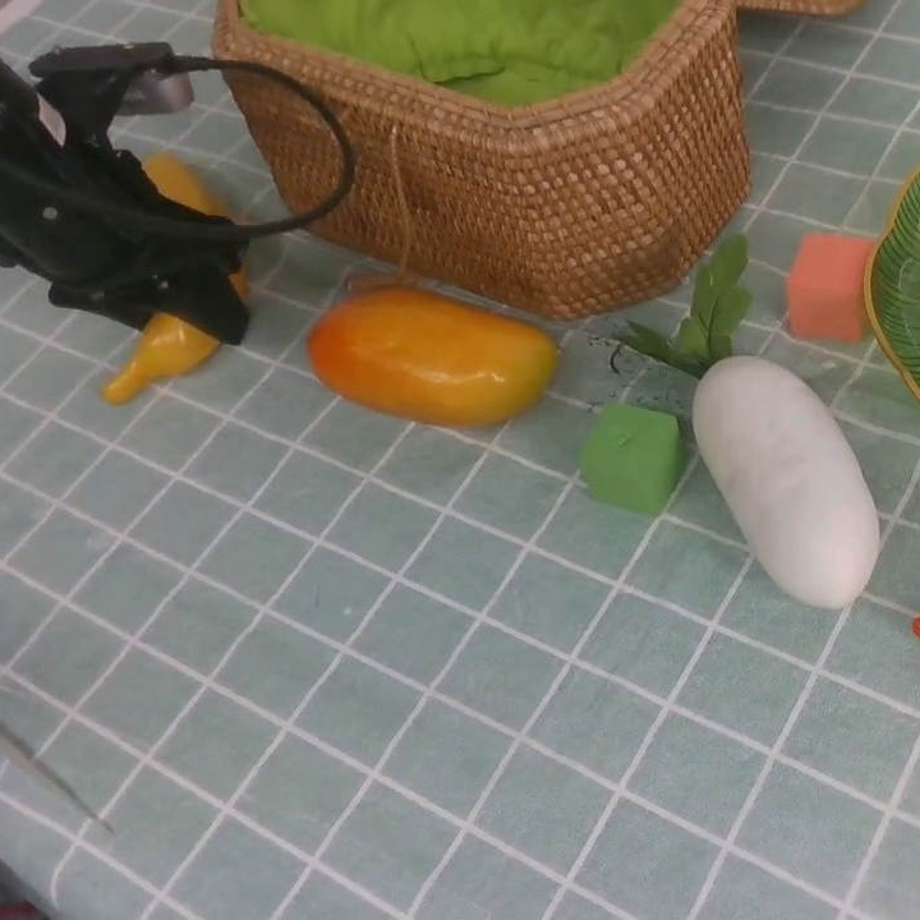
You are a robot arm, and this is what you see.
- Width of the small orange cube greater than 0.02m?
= Yes
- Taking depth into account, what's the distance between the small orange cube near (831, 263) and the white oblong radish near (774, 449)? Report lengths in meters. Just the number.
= 0.127
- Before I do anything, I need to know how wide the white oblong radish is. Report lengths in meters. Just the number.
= 0.055
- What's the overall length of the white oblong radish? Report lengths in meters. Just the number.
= 0.119
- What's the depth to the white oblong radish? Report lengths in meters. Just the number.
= 0.474
